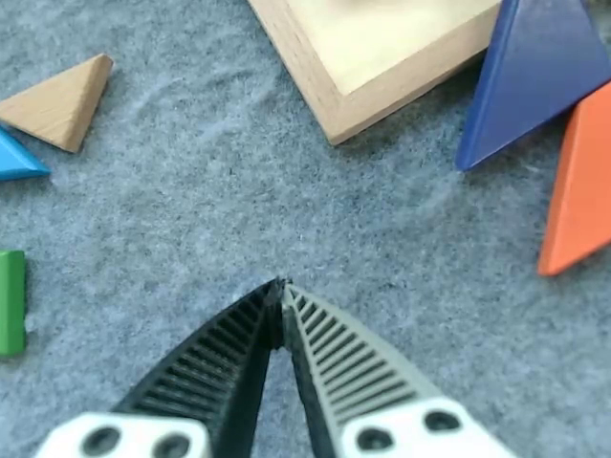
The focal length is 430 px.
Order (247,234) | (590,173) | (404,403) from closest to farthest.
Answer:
(404,403) → (590,173) → (247,234)

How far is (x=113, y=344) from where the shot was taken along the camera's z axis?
0.143m

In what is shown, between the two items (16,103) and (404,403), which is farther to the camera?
(16,103)

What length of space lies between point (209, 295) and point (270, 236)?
2.7 cm

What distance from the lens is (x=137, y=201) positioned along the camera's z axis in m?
0.145

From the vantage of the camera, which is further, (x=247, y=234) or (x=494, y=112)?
(x=247, y=234)

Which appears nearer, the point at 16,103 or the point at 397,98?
the point at 397,98

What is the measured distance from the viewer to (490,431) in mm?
120

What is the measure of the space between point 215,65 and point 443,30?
72 mm

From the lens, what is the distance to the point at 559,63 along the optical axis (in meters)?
0.113

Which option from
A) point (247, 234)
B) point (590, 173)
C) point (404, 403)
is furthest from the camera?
point (247, 234)

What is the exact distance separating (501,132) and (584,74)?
25 mm

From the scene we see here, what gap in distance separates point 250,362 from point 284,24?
0.098m

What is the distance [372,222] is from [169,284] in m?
0.068

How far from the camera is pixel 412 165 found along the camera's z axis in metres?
0.130

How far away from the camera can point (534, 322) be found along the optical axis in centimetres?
12.1

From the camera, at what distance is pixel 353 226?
0.431ft

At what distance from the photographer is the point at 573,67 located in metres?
0.113

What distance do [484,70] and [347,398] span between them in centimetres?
9.3

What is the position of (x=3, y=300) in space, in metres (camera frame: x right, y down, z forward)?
(-0.099, 0.024, 0.142)

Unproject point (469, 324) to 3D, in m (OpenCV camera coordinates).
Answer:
(0.047, 0.027, 0.124)

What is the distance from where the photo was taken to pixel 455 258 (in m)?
0.126

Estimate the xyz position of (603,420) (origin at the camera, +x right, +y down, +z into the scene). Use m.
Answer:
(0.081, 0.052, 0.116)
